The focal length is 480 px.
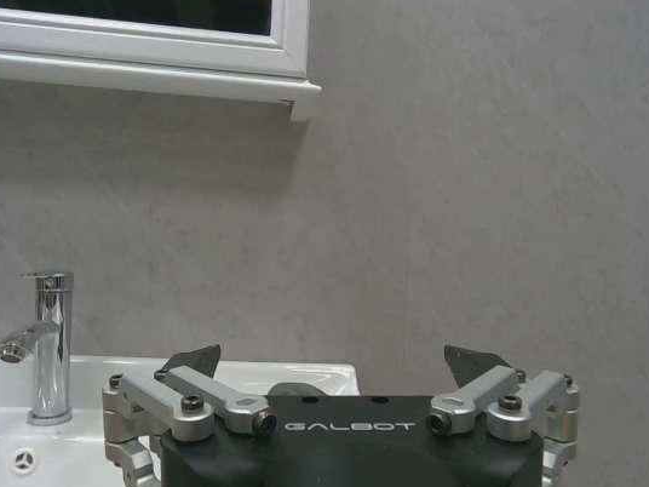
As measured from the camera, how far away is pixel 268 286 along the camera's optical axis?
697 millimetres

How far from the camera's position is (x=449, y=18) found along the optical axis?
0.752m

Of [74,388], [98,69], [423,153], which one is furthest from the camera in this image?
[423,153]

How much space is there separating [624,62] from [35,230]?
96.0 cm

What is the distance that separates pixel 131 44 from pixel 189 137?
0.496 ft

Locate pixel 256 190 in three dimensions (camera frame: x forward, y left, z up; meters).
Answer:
(0.698, 0.102, 0.078)

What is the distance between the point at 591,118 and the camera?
0.780 m

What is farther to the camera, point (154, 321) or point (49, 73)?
point (154, 321)

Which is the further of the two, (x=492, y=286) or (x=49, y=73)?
(x=492, y=286)

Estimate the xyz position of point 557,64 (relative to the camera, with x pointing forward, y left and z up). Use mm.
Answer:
(775, -380, 292)

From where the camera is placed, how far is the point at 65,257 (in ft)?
2.147

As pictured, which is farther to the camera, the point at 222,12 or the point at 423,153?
the point at 423,153

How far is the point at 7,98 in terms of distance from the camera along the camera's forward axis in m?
0.650

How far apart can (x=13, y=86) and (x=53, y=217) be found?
0.195 m

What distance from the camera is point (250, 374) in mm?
665

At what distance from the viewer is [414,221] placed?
733mm

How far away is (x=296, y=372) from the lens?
0.677 meters

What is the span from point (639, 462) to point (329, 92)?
0.777 metres

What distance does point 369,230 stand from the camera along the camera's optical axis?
0.722 meters

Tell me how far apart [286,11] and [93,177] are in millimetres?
353

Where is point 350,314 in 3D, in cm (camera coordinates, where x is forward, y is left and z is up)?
(71.4, -3.9, -10.7)

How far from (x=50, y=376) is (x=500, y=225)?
2.213 feet

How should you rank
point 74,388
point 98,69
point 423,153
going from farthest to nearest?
1. point 423,153
2. point 74,388
3. point 98,69
